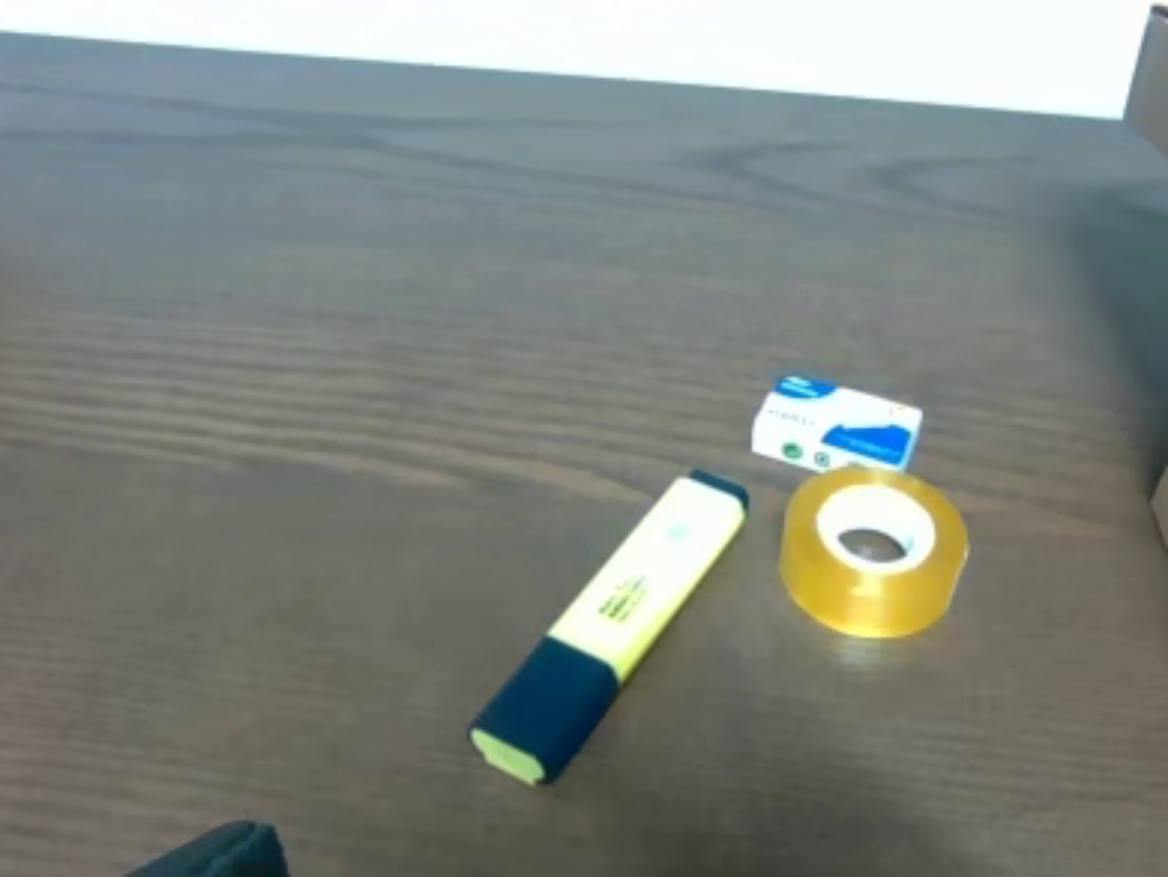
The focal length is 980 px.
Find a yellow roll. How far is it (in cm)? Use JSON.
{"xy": [864, 597], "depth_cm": 28.1}
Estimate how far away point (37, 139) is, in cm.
47.5
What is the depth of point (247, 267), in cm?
40.4
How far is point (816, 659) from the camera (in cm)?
28.1
